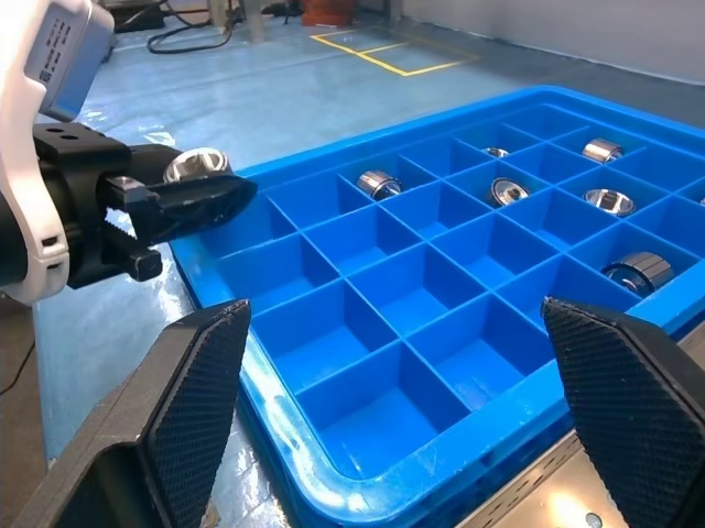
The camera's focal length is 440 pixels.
| farther from lens, the surface at <267, 196> or the surface at <246, 449> | surface at <267, 196> |
| farther from lens, the surface at <505, 259> or the surface at <537, 433> | surface at <505, 259> |
| farther from lens, the surface at <617, 85> or the surface at <446, 481> | surface at <617, 85> |
| the surface at <538, 109> depth value (cm) | 39.8 |
